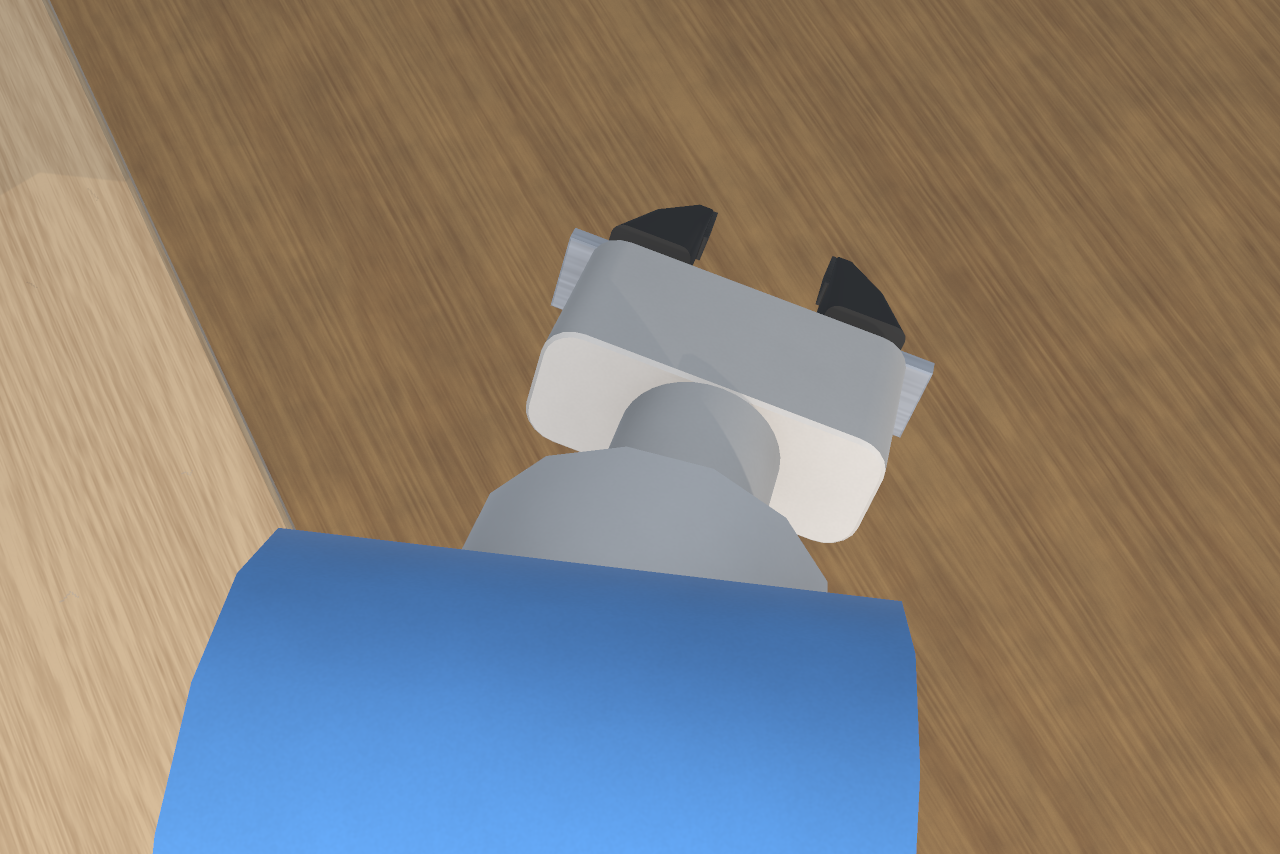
Operator: If I drew a straight line from the surface at 751,307 to the surface at 937,233, how long would it be, in mm? A rough figure will do.
Robot: 1162
Operator: Which has the lower depth value, the surface at 875,290 or the surface at 334,736?
Robot: surface at 334,736
Operator: Hey, which is nearer the camera, the surface at 902,385 or the surface at 937,233?
Robot: surface at 902,385
Operator: Which of the surface at 691,218 or the surface at 645,180 is the shorter distance from the camera?
Robot: surface at 691,218
Operator: how about the surface at 751,307, is it farther than 900 mm from the camera
Reply YES or NO.
Robot: NO
